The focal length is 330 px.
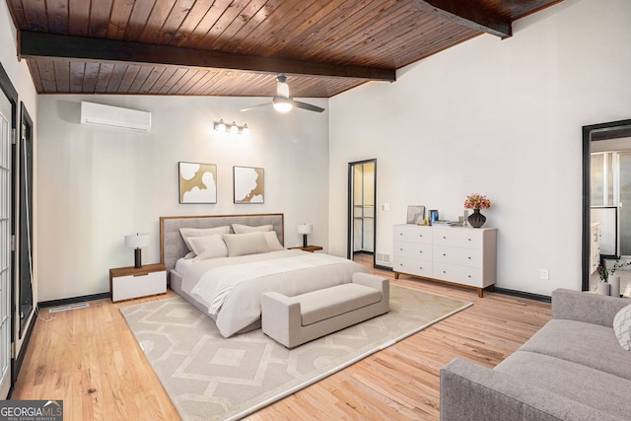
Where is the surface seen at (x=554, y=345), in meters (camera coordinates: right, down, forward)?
(1.37, 0.77, 1.91)

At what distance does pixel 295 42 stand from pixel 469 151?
2.92 meters

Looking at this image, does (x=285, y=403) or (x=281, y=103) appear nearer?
(x=285, y=403)

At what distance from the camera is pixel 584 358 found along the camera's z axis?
1.75m

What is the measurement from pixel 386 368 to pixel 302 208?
4343 mm

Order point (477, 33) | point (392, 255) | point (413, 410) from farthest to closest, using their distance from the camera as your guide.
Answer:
point (392, 255)
point (477, 33)
point (413, 410)

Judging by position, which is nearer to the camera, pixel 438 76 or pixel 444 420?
pixel 444 420

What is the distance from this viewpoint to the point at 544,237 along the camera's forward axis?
421 centimetres

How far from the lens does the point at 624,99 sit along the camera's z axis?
3.62 m

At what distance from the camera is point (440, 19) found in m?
3.98

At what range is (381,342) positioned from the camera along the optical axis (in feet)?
9.88

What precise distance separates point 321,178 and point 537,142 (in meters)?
3.86

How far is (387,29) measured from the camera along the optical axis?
3908mm

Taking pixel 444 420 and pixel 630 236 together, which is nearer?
pixel 444 420

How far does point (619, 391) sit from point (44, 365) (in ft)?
12.1

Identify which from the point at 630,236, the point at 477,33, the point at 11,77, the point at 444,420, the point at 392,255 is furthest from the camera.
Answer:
the point at 392,255

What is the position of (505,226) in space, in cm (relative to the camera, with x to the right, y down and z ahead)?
(260, 22, 457)

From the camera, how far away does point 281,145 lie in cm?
633

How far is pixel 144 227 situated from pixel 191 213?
0.71m

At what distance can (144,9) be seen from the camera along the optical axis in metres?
2.63

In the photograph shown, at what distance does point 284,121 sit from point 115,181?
307cm

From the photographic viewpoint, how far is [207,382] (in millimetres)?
2385

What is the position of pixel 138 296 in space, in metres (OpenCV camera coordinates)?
(-2.33, 1.13, 4.40)
